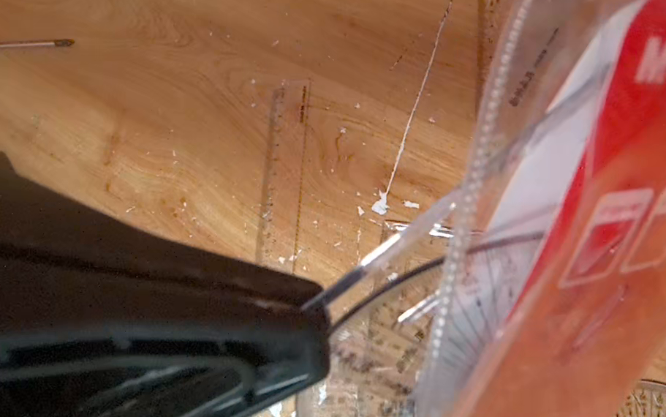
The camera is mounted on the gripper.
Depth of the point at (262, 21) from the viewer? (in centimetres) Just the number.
39.2
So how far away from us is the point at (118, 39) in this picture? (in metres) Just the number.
0.465
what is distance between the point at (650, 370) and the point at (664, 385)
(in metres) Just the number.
0.009
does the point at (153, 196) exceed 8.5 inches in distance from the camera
yes
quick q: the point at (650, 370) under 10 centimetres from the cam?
no
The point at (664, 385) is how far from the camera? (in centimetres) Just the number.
22.3
